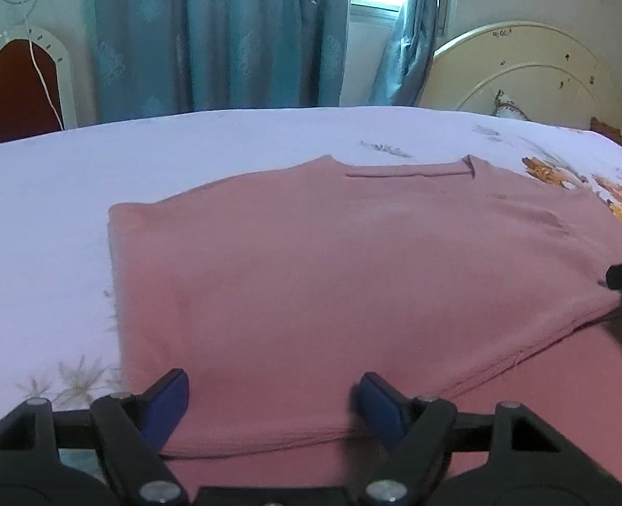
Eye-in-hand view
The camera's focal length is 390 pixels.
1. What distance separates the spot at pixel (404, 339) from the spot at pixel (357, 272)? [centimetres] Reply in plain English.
5.3 cm or so.
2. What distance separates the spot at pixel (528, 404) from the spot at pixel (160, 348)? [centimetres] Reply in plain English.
16.9 cm or so.
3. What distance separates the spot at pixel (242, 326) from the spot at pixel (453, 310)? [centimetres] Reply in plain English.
10.9 cm or so.
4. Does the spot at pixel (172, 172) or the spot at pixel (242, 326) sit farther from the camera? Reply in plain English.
The spot at pixel (172, 172), I'd say.
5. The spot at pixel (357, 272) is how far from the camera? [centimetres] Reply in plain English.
21.3 cm or so.
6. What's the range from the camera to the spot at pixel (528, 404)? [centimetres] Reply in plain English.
Approximately 14.7 cm.
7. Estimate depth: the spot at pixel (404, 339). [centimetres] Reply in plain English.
Estimated at 17.2 cm.
